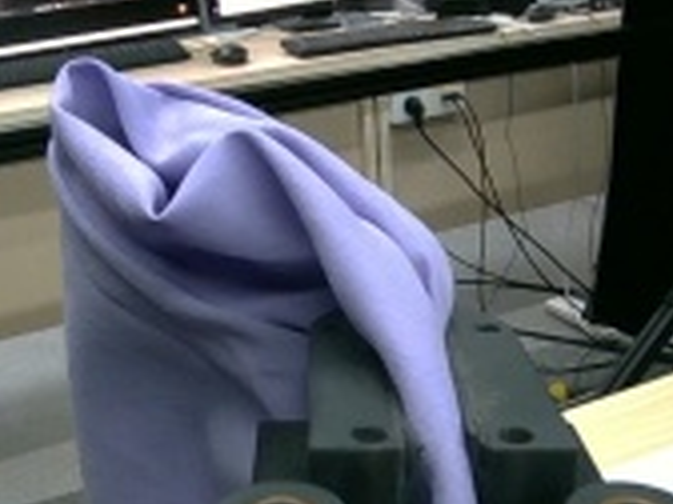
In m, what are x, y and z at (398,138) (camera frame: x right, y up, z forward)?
(0.128, 0.233, 1.829)

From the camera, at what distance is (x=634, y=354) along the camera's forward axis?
1.703m

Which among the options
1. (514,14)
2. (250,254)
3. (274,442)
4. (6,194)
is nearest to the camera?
(274,442)

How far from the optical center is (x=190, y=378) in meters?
0.129

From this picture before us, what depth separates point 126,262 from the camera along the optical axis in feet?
0.375

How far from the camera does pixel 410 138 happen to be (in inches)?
72.39

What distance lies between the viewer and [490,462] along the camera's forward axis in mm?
81

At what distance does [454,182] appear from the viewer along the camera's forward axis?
1.911 m

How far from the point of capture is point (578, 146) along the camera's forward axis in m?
2.006

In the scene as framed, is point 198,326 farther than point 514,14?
No

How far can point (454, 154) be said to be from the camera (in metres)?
1.883

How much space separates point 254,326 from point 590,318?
1.744 metres

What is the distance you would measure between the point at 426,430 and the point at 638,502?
2.3cm

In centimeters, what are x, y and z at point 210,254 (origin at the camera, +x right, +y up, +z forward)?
(-1.6, 0.0, 11.1)

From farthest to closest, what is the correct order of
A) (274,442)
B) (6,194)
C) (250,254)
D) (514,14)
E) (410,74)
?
(514,14) → (6,194) → (410,74) → (250,254) → (274,442)

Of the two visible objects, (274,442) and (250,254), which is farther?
(250,254)

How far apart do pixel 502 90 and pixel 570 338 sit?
24.76 inches

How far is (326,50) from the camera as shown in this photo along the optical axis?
1.730m

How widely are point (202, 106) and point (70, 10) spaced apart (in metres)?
1.858

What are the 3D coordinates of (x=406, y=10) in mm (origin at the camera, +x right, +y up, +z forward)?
(169, 580, 2149)

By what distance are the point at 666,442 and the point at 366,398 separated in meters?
0.598

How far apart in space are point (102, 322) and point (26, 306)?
1589mm

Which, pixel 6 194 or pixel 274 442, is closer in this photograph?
pixel 274 442
